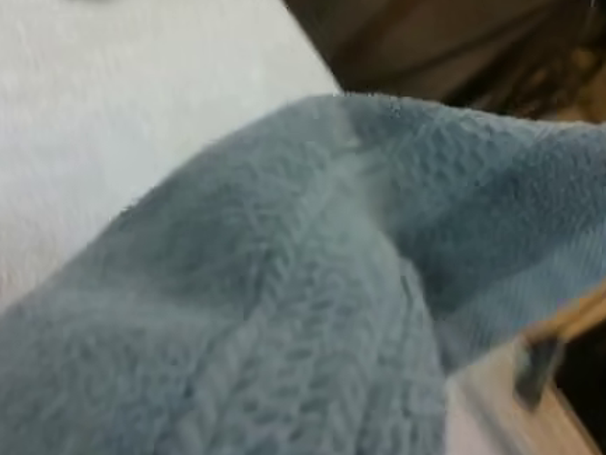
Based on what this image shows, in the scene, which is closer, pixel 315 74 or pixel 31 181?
pixel 31 181

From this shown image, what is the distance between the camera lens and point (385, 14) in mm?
1233

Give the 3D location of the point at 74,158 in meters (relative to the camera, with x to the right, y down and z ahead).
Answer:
(-0.119, -0.036, 0.455)

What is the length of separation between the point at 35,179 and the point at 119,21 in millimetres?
129

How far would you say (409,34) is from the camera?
1211mm

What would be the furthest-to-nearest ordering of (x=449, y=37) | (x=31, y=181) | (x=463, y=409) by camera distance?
(x=449, y=37)
(x=463, y=409)
(x=31, y=181)

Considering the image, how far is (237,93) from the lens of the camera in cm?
54.8

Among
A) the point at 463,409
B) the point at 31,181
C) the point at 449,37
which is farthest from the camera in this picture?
the point at 449,37

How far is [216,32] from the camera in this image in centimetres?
56.1

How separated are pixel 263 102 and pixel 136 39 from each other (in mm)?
90

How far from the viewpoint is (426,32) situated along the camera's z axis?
1190 mm

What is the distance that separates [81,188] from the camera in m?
0.450

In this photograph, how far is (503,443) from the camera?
543mm

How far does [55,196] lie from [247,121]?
0.146m

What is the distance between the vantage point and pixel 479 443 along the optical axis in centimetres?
53.2

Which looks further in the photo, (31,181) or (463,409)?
(463,409)

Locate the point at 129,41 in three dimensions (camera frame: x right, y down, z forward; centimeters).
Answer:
(-10.2, -11.0, 51.3)

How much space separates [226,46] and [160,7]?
0.158 ft

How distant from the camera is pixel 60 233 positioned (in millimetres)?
432

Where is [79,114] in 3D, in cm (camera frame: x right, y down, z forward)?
(-12.0, -6.1, 47.0)

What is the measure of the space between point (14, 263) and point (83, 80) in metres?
0.122

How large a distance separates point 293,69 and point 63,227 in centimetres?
22.1
